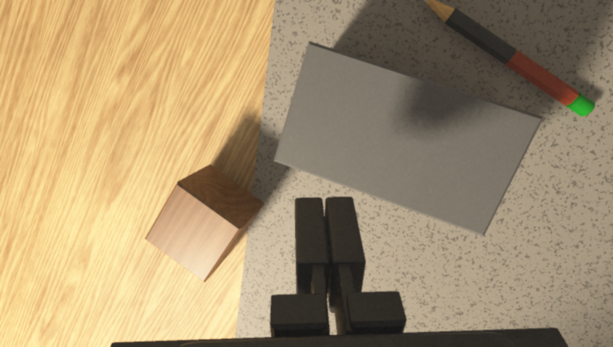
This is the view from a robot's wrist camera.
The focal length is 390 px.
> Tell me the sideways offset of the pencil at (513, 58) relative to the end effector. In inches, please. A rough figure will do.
It's 4 in right.
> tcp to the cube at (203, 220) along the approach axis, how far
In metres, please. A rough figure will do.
Around 0.07 m to go.
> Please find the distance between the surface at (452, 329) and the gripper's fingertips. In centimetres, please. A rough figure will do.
Approximately 19 cm.
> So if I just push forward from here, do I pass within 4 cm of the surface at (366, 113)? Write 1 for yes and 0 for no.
1
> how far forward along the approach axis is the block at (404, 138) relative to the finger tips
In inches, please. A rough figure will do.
About 2 in, forward only.
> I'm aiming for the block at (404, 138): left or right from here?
Easy: right.
